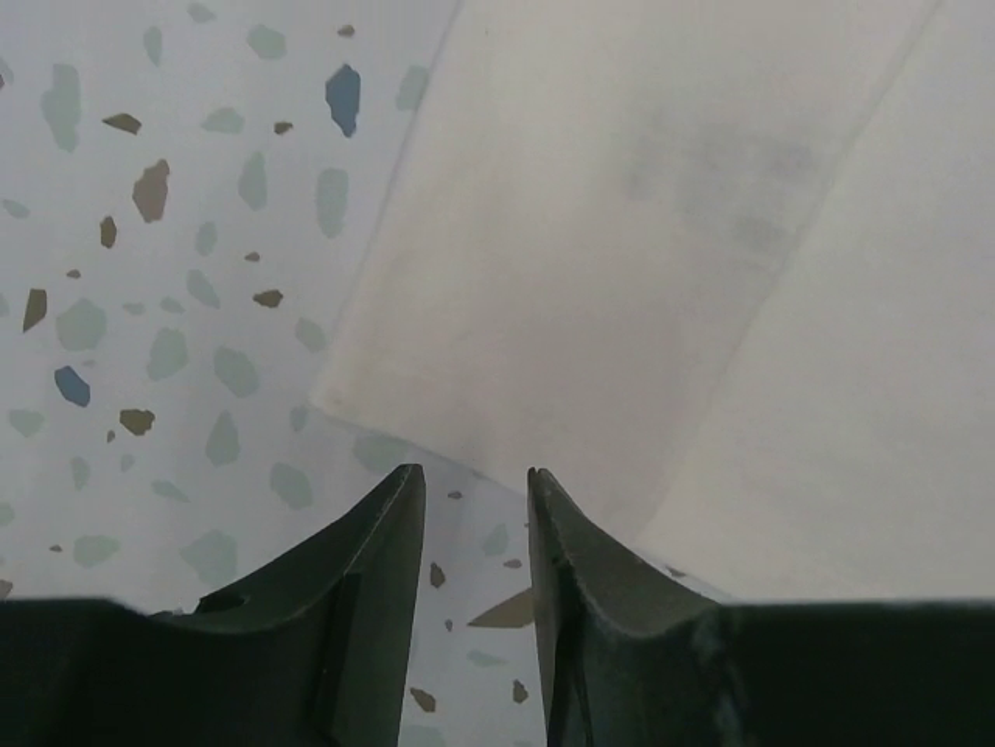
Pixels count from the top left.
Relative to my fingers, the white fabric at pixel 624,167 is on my right.
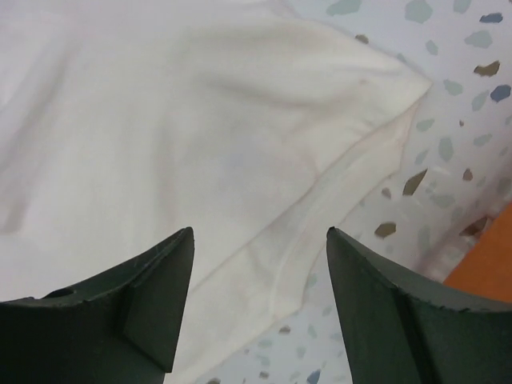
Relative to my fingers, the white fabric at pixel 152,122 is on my left.
